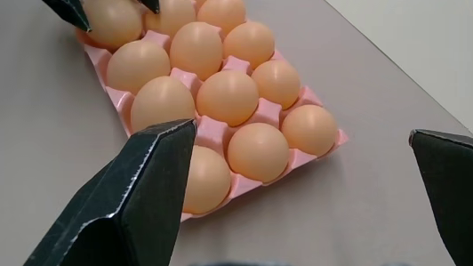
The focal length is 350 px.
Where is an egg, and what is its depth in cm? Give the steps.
Position in the image: (259, 149)
Endpoints: (229, 141), (287, 161)
Apparent span = √((287 - 229)² + (161 - 141)²) = 61 px
Actual span ≈ 3.8 cm
Distance = focal length · actual span / apparent span = 350 · 3.8 / 61 = 21.8 cm
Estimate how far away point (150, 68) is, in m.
0.232
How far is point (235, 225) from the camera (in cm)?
21.3
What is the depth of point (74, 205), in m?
0.058
